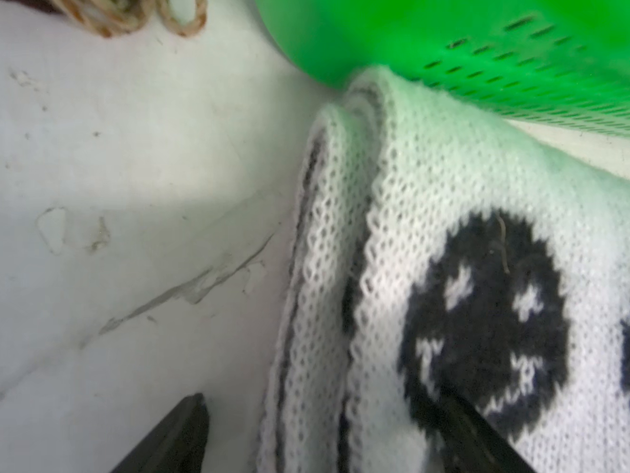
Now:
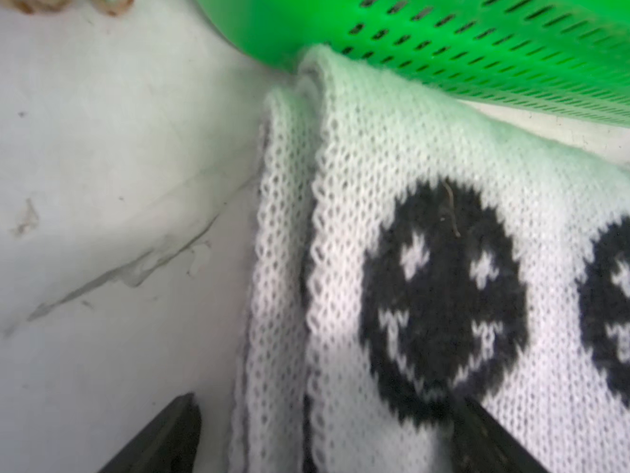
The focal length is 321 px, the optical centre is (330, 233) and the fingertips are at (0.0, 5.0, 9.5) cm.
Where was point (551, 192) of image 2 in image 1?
[604, 228]
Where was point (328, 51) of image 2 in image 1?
[388, 73]
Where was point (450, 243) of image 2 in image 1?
[496, 276]
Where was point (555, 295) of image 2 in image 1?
[599, 334]
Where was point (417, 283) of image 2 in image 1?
[457, 314]
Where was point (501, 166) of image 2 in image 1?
[555, 198]
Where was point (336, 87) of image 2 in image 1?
[397, 113]
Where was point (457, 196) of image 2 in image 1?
[509, 228]
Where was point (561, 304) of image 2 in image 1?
[604, 345]
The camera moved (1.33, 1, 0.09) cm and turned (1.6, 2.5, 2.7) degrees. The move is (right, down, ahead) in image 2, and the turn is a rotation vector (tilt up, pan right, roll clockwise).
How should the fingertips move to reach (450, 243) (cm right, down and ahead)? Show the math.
Match in image 1: (496, 276)
Lens distortion: small
Without the rotation = (496, 276) rotated by (-1.6, -2.5, -2.7) degrees = (481, 277)
Shift in y = 277 - 243 = 34 px
Pixels from centre = 277 - 233 = 44 px
Depth = (focal length * move down - pixels from centre * move ahead) / shift = (321 * 1 - 44 * 0.09) / 34 = (321 - 3.96) / 34 = 317.04 / 34 = 9.3 cm
Right of the camera = (x - centre x) * depth / focal length = (450 - 330) * 9.3 / 321 = 3.5 cm
Down from the camera = (y - centre y) * depth / focal length = (243 - 233) * 9.3 / 321 = 0.3 cm
From the fingertips = (right, down, depth) - fingertips = (3.5, 0.3, 9.3) - (0.0, 5.0, 9.5) = (3.5, -4.7, -0.2) cm
If I closed now, would that point be between the fingertips? no
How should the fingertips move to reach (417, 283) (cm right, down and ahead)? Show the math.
Match in image 1: (457, 314)
Lens distortion: small
Without the rotation = (457, 314) rotated by (-1.6, -2.5, -2.7) degrees = (446, 316)
Shift in y = 316 - 283 = 33 px
Pixels from centre = 316 - 233 = 83 px
Depth = (focal length * move down - pixels from centre * move ahead) / shift = (321 * 1 - 83 * 0.09) / 33 = (321 - 7.47) / 33 = 313.53 / 33 = 9.5 cm
Right of the camera = (x - centre x) * depth / focal length = (417 - 330) * 9.5 / 321 = 2.6 cm
Down from the camera = (y - centre y) * depth / focal length = (283 - 233) * 9.5 / 321 = 1.5 cm
From the fingertips = (right, down, depth) - fingertips = (2.6, 1.5, 9.5) - (0.0, 5.0, 9.5) = (2.6, -3.5, 0.0) cm
If I closed now, would that point be between the fingertips? no
